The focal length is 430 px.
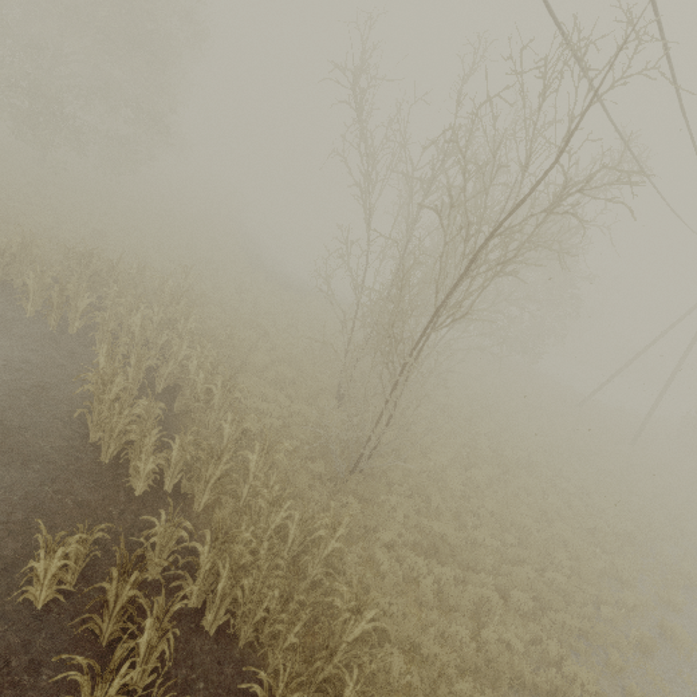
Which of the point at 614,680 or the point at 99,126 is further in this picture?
the point at 99,126

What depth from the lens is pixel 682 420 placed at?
28.8 meters

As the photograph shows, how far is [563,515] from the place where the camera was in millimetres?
14620

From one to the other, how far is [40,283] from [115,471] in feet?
23.5

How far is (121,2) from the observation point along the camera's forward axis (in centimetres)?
2164

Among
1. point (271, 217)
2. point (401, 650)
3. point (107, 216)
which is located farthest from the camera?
point (271, 217)

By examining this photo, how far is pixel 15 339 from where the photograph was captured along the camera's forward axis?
1181cm

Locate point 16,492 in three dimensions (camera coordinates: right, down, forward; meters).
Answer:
(-5.99, 2.59, 7.95)

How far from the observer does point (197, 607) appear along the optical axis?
7.40 meters

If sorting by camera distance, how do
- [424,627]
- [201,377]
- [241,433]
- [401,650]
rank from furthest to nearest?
[201,377]
[241,433]
[424,627]
[401,650]

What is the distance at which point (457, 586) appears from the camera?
32.3 ft

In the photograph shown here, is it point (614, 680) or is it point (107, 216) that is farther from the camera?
point (107, 216)

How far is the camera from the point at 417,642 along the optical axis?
8.10m

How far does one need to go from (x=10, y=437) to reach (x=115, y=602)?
4.94 m

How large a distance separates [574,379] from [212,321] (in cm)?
3375

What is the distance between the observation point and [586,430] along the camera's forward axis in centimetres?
2394

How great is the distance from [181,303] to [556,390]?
2498 centimetres

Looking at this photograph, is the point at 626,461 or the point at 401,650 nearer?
the point at 401,650

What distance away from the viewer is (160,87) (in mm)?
28381

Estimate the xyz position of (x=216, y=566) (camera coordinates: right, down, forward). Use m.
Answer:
(-2.11, 3.49, 7.08)

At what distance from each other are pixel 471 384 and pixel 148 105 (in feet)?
84.6

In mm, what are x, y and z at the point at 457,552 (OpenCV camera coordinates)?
(2696, 5004, 10723)
